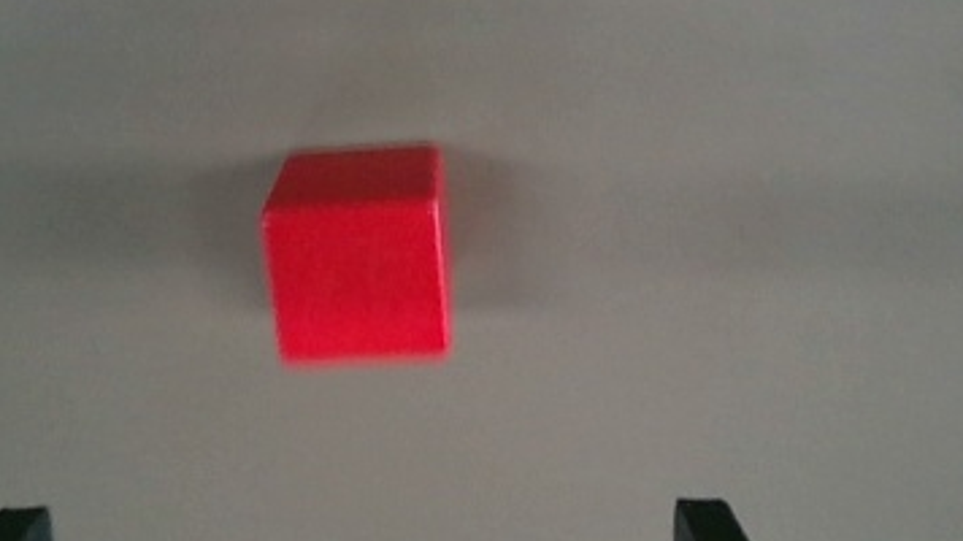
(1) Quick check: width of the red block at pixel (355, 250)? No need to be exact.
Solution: 0.05 m
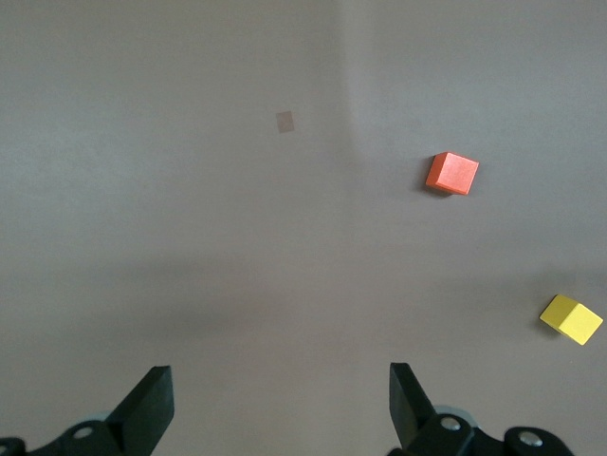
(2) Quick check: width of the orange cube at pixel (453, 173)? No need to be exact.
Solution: 0.06 m
